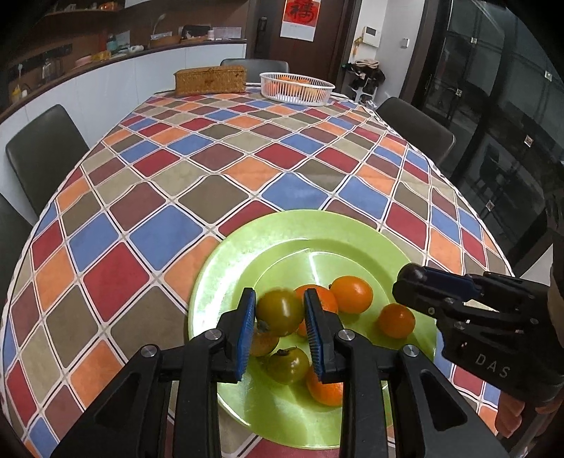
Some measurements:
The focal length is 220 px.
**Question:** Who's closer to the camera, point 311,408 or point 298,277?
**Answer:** point 311,408

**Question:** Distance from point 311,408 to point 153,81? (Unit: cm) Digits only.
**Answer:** 196.5

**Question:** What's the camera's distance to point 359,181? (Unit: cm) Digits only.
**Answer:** 32.0

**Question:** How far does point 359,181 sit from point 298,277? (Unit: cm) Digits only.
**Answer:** 21.1

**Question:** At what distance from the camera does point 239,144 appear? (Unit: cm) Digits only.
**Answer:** 34.8

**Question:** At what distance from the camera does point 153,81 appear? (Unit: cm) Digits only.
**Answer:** 113.1

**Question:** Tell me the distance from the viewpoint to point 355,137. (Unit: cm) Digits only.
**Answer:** 45.3

